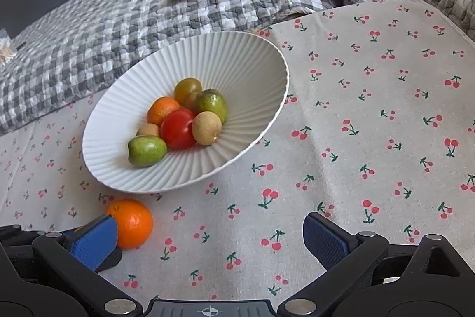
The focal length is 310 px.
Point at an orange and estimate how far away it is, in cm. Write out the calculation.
Position in the image: (130, 224)
Endpoints: (123, 199), (140, 246)
Span in the image = sqrt((140 - 123)^2 + (246 - 199)^2) = 50 px
Physical span: about 4.0 cm
Distance = focal length * physical span / span in the image = 310 * 4.0 / 50 = 24.8 cm
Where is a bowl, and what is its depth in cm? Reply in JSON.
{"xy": [136, 171], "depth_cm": 26.4}
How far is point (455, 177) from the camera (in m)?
0.173
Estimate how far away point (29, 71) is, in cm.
47.4
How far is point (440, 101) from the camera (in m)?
0.212
